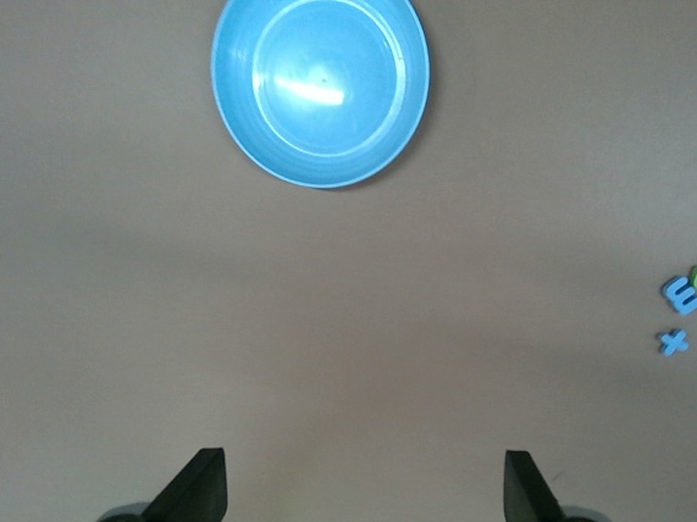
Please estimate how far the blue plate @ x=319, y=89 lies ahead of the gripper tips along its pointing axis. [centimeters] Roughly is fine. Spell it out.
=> Thirty centimetres
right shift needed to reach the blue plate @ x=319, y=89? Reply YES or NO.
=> NO
